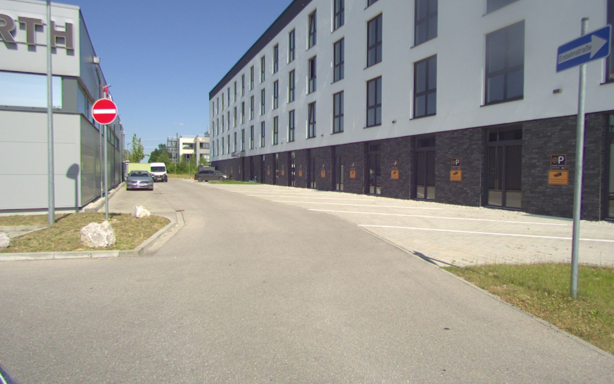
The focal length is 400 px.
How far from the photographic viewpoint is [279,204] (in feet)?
54.2

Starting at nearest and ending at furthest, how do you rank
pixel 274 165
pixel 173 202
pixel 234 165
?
pixel 173 202 → pixel 274 165 → pixel 234 165

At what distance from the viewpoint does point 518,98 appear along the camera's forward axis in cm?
1269

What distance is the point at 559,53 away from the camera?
435 cm

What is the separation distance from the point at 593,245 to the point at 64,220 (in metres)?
11.8

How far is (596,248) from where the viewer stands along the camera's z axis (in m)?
6.55

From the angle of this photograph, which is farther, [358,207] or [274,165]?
[274,165]

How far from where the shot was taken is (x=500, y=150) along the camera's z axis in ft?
46.4

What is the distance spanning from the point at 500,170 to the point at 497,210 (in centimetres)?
187

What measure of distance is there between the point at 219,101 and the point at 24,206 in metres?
48.6

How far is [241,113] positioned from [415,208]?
37.3m

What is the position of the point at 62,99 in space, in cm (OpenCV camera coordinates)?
(-804, -296, 1310)

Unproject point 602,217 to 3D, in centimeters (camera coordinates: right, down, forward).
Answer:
(794, 66, 1053)

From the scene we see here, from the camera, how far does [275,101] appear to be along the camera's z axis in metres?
35.8

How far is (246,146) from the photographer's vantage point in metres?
45.2

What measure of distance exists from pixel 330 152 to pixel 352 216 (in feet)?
45.9

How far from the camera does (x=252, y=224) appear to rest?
1009 centimetres

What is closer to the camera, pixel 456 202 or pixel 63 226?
pixel 63 226

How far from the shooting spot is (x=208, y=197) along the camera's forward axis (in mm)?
21119

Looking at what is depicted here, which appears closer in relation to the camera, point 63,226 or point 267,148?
point 63,226

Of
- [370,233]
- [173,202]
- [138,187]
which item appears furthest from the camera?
[138,187]

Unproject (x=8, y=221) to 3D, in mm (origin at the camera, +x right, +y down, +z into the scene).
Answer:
(-7805, 739, 10560)

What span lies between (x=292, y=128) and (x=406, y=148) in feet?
50.3
